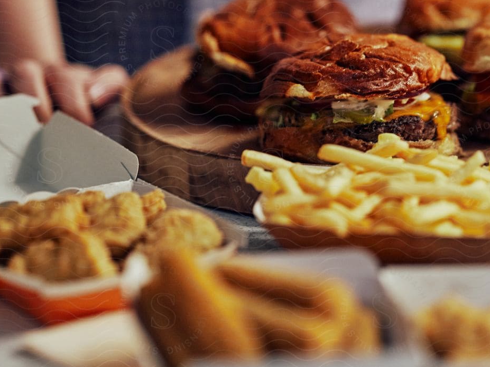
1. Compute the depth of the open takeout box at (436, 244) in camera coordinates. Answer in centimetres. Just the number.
68.0
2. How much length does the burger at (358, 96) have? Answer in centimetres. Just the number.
11.3
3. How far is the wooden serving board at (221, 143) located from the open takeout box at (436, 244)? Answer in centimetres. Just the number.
23.4
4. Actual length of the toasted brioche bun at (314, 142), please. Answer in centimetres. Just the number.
11.4
